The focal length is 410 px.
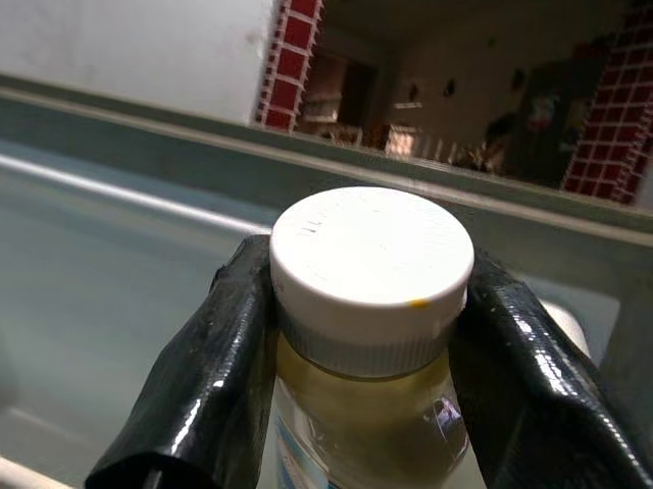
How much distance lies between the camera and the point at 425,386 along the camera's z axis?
0.08 meters

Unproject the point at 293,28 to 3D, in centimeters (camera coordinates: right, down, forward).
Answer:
(-5.6, -38.4, 72.9)

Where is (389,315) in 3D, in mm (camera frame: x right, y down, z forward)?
(10, 11, 62)

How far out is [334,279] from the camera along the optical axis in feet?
0.21

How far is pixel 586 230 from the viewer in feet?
0.62

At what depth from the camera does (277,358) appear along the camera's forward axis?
7.9 centimetres

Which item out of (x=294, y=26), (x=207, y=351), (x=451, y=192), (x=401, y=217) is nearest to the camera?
(x=207, y=351)

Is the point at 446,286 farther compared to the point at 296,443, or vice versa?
the point at 296,443

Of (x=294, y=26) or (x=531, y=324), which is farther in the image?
(x=294, y=26)

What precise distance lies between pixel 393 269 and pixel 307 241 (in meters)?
0.02

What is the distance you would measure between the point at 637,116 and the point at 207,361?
1.29m

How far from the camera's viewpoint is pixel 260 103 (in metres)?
0.74

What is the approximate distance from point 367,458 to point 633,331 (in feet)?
0.59

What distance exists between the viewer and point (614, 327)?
198mm

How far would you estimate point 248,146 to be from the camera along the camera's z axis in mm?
210

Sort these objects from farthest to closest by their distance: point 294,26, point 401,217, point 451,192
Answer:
point 294,26
point 451,192
point 401,217

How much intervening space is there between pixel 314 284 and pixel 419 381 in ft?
0.09

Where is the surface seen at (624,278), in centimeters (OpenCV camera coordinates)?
(14.3, 1.8, 19.2)

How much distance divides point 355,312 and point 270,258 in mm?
19

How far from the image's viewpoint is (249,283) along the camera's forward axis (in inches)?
2.79

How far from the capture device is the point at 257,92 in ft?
2.44

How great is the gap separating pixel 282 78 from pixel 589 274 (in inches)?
26.11
